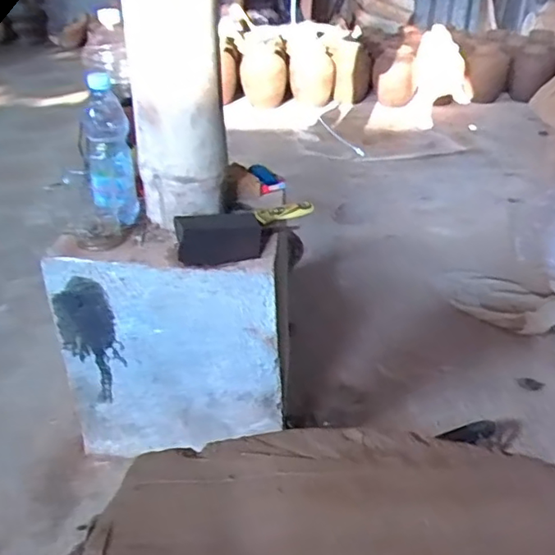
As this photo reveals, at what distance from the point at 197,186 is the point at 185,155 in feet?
0.18

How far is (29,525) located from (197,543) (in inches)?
26.58

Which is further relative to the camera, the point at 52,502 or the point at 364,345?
the point at 364,345

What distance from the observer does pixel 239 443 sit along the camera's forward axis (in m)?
0.48

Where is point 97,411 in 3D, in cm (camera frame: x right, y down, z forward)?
(-31.1, 23.2, 102.3)

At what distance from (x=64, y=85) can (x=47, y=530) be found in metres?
2.13

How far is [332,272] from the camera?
1649 millimetres

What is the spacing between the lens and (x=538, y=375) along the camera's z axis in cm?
130.1

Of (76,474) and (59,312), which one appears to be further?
(76,474)

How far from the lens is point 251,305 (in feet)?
2.94

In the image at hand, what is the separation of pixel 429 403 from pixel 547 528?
0.83m

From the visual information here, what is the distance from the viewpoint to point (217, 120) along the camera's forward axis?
0.87 m

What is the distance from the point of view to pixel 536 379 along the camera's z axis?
1.29 m

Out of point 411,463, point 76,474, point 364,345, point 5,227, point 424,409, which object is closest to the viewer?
point 411,463

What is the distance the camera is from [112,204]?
0.91 meters

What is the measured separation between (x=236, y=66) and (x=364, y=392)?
1859 mm

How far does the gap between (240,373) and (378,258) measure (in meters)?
0.87

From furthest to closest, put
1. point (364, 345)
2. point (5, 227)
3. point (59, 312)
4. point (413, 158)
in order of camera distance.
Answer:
point (413, 158) → point (5, 227) → point (364, 345) → point (59, 312)

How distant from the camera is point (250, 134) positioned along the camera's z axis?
260.9 cm

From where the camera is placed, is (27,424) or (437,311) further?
(437,311)

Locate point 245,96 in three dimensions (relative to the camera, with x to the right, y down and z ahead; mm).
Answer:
(-148, -847, 2771)

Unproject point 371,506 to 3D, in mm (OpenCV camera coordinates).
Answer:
(68, 166, 430)

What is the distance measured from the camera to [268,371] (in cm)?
95.9
